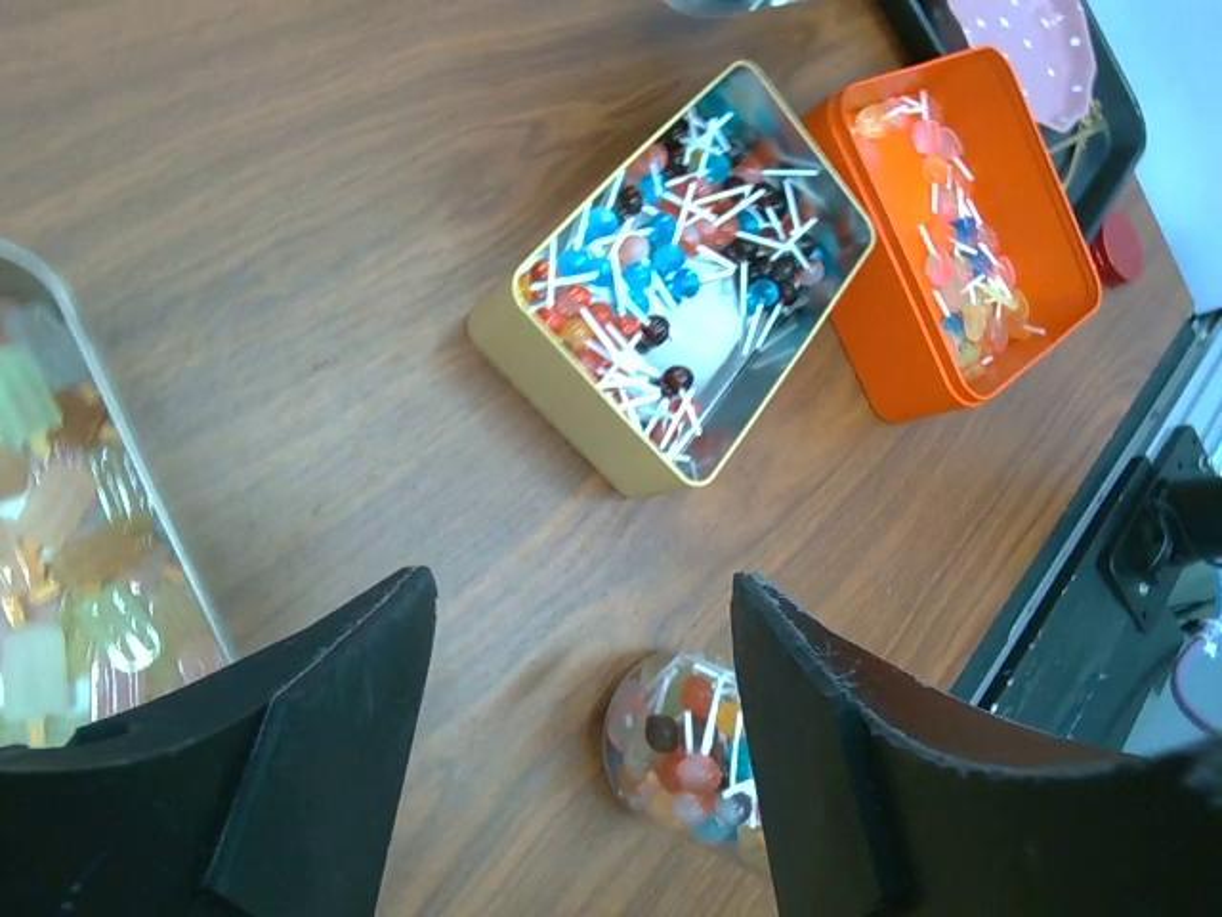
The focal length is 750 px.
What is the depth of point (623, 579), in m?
0.336
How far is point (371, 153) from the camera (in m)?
0.306
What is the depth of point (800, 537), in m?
0.395
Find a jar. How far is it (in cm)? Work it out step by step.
Location: (676, 759)
Edge pixels: (658, 654), (690, 836)
Size in the image = √((690 − 658)² + (836 − 654)²) = 185 px
Real size ≈ 7.1 cm
Distance = focal length × real size / size in the image = 750 × 7.1 / 185 = 28.8 cm
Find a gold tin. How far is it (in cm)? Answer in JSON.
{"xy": [531, 358], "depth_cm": 29.7}
